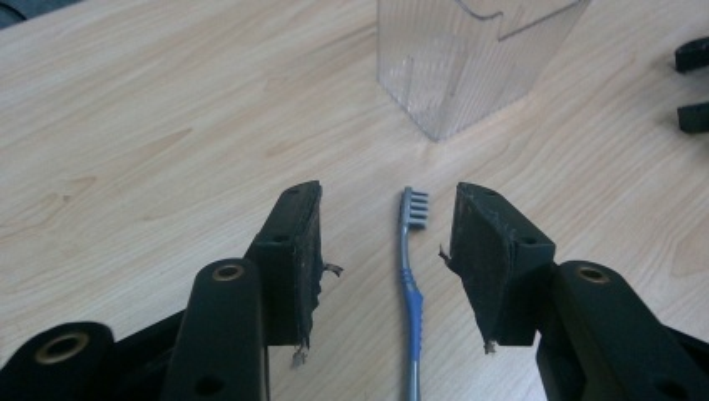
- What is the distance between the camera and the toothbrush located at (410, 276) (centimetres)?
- Somewhere near 21.2 centimetres.
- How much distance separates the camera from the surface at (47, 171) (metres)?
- It's roughly 0.250 metres from the lens.
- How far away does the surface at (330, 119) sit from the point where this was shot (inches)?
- 10.8 inches, roughly.
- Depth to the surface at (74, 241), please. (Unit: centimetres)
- Its depth is about 22.7 centimetres.
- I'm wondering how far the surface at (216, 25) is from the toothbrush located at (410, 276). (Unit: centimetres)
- I get 27.5 centimetres.
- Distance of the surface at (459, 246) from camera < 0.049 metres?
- No
